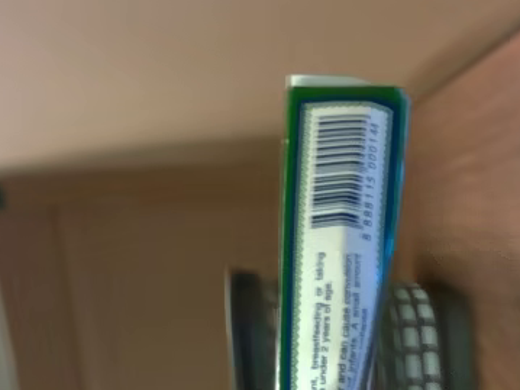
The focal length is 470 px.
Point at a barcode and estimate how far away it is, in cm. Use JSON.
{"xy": [342, 128], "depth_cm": 7.7}
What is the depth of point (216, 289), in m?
0.912
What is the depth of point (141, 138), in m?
0.743
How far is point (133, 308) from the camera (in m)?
0.900
